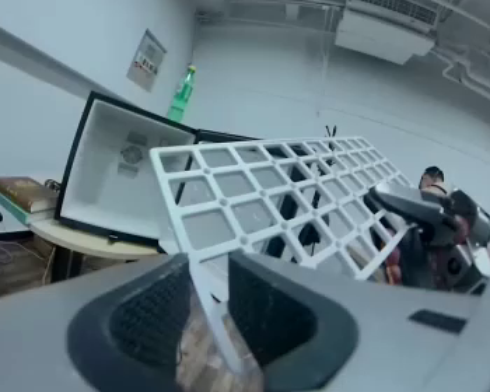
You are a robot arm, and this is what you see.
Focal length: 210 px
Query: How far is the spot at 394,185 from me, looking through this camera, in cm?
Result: Maybe 21.4 cm.
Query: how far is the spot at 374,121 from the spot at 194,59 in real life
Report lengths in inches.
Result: Roughly 89.5 in.
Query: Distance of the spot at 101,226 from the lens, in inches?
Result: Its depth is about 24.6 in.
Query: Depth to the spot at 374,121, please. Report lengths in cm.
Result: It's 201.1 cm away.
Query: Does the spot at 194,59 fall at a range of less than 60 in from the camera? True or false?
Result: false
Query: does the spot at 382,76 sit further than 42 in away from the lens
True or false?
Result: true
